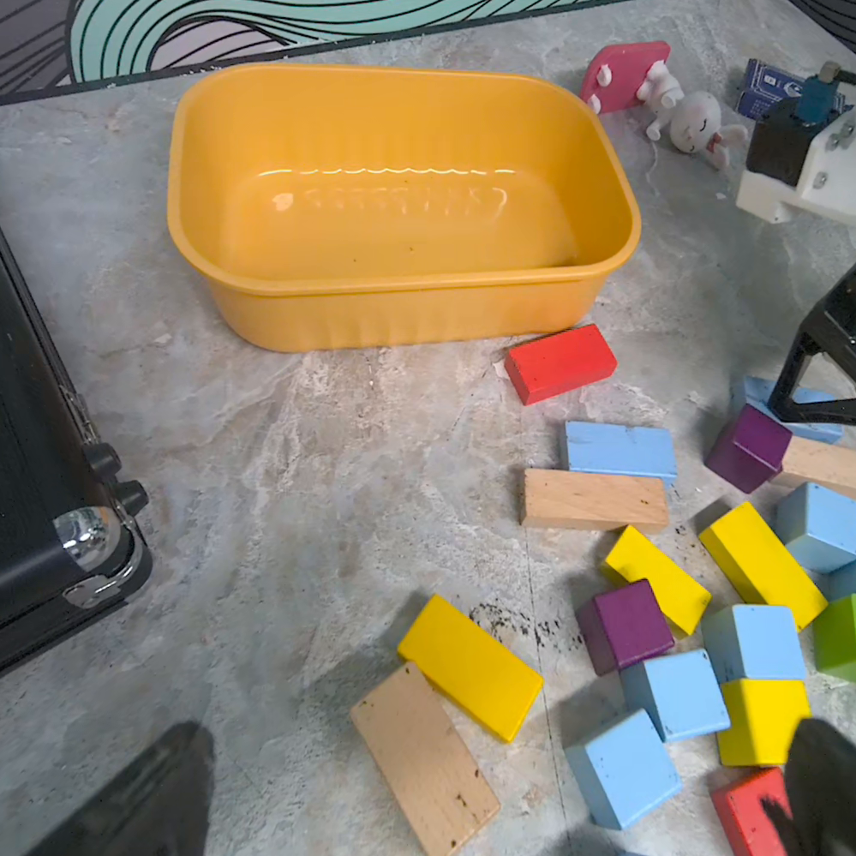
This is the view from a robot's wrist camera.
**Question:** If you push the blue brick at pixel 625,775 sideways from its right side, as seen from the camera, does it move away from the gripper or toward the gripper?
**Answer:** toward the gripper

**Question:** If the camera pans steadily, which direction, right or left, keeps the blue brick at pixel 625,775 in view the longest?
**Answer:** right

